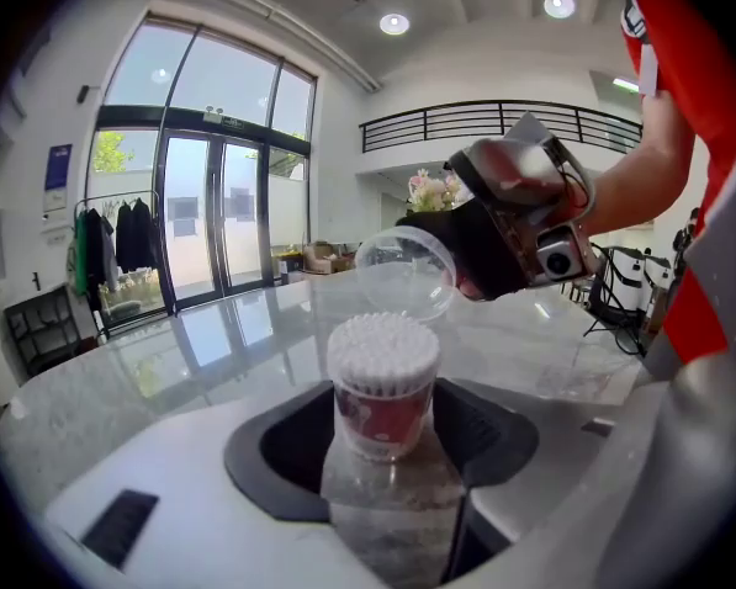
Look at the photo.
(1) The spot at column 237, row 235 is how far from the camera?
A) 2.3 meters
B) 4.8 meters
Solution: A
(2) I'm trying to tell which is farther from the camera, the spot at column 210, row 296 or the spot at column 428, row 165.
A) the spot at column 210, row 296
B) the spot at column 428, row 165
Solution: B
(3) Find the distance between the spot at column 511, row 330 and the camera.
A) 1.4 meters
B) 0.3 meters
C) 0.7 meters
Solution: B
(4) What's the range from the camera to the spot at column 385, row 203?
A) 0.7 meters
B) 2.6 meters
C) 1.4 meters
D) 4.7 meters
Solution: D
(5) Distance of the spot at column 476, row 329 from the lens?
A) 0.3 meters
B) 0.5 meters
Solution: A
(6) What's the distance to the spot at column 302, row 265 from the camera position?
A) 3.0 meters
B) 1.8 meters
C) 1.1 meters
Solution: A
(7) distance from the spot at column 210, row 296 to the spot at column 385, row 203?
A) 4.5 meters
B) 2.2 meters
Solution: A
(8) The spot at column 302, row 265 is how far from the spot at column 237, row 235?
A) 1.1 meters
B) 2.4 meters
Solution: A
